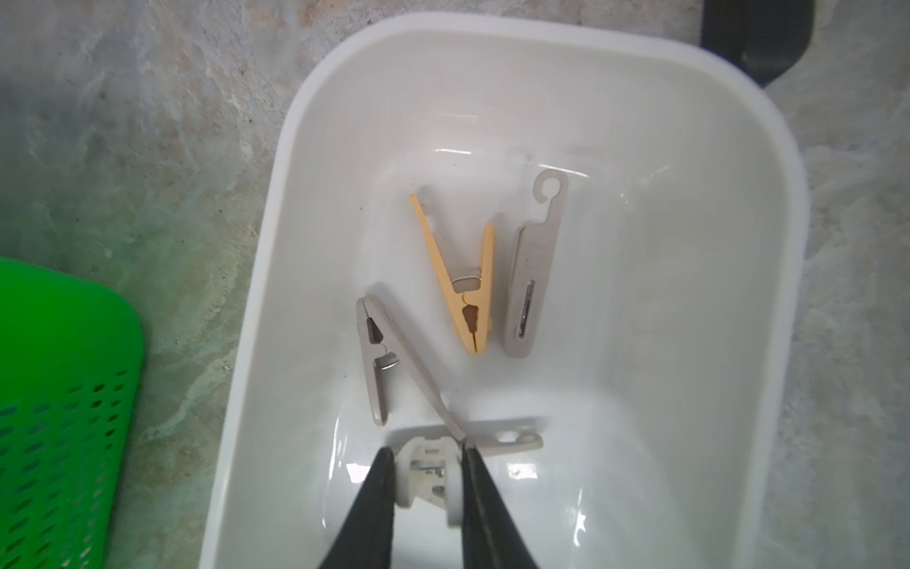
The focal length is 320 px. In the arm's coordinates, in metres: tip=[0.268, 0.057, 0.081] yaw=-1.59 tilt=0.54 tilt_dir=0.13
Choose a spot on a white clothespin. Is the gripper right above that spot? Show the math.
White clothespin: pixel (453, 487)
Going straight down, the gripper lands at: (449, 405)
Gap right in the image ≈ 0.005 m
Gap up in the image ≈ -0.002 m
Image right, in the arm's axes = (cos(yaw), sin(yaw)) = (cos(-1.59), sin(-1.59)) = (-0.019, -1.000)
Image up, in the arm's axes = (-sin(yaw), cos(yaw)) = (1.000, -0.019)
Move = gap right * image right + gap up * image up = 0.005 * (-0.019, -1.000) + (-0.002) * (1.000, -0.019) = (-0.002, -0.005) m
Target = tip + move = (0.268, 0.057) + (-0.002, -0.005) = (0.266, 0.052) m
Length of the move = sqrt((-0.002)^2 + (-0.005)^2) = 0.005 m
Lined up (within 0.02 m)? 0.005 < 0.02, so yes
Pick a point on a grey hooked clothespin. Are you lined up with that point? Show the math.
Grey hooked clothespin: pixel (532, 266)
Going straight down, the gripper lands at: (449, 405)
Gap right in the image ≈ 0.038 m
Gap up in the image ≈ 0.061 m
Image right, in the arm's axes = (cos(yaw), sin(yaw)) = (cos(-1.59), sin(-1.59)) = (-0.019, -1.000)
Image up, in the arm's axes = (-sin(yaw), cos(yaw)) = (1.000, -0.019)
Move = gap right * image right + gap up * image up = 0.038 * (-0.019, -1.000) + 0.061 * (1.000, -0.019) = (0.060, -0.039) m
Target = tip + move = (0.268, 0.057) + (0.060, -0.039) = (0.328, 0.018) m
Length of the move = sqrt(0.060^2 + (-0.039)^2) = 0.072 m
Lined up (within 0.02 m)? 0.072 >= 0.02, so no
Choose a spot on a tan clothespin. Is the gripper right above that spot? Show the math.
Tan clothespin: pixel (483, 296)
Going straight down, the gripper lands at: (449, 405)
Gap right in the image ≈ 0.016 m
Gap up in the image ≈ 0.049 m
Image right, in the arm's axes = (cos(yaw), sin(yaw)) = (cos(-1.59), sin(-1.59)) = (-0.019, -1.000)
Image up, in the arm's axes = (-sin(yaw), cos(yaw)) = (1.000, -0.019)
Move = gap right * image right + gap up * image up = 0.016 * (-0.019, -1.000) + 0.049 * (1.000, -0.019) = (0.049, -0.017) m
Target = tip + move = (0.268, 0.057) + (0.049, -0.017) = (0.317, 0.040) m
Length of the move = sqrt(0.049^2 + (-0.017)^2) = 0.052 m
Lined up (within 0.02 m)? 0.052 >= 0.02, so no
